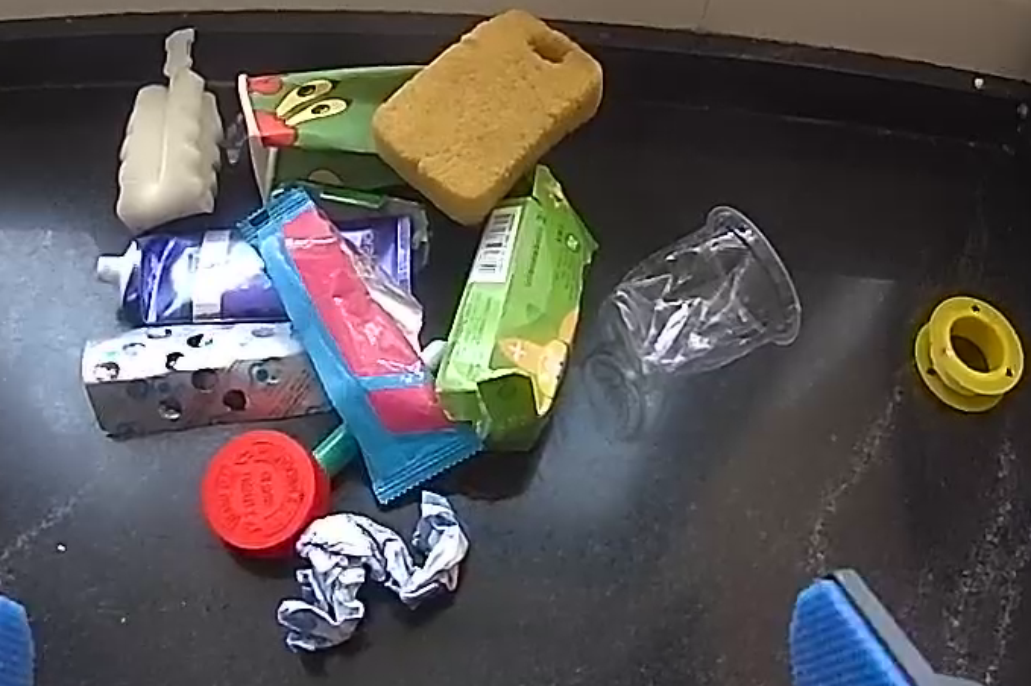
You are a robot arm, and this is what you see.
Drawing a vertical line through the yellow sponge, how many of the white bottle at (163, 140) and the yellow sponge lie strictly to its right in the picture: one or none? none
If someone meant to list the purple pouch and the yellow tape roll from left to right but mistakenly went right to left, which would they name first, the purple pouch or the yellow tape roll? the yellow tape roll
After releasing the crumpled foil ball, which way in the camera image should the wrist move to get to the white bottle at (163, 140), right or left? left
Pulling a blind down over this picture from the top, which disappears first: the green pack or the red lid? the green pack
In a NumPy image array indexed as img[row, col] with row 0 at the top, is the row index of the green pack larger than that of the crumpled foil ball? no
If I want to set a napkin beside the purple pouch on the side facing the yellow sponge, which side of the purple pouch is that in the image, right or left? right
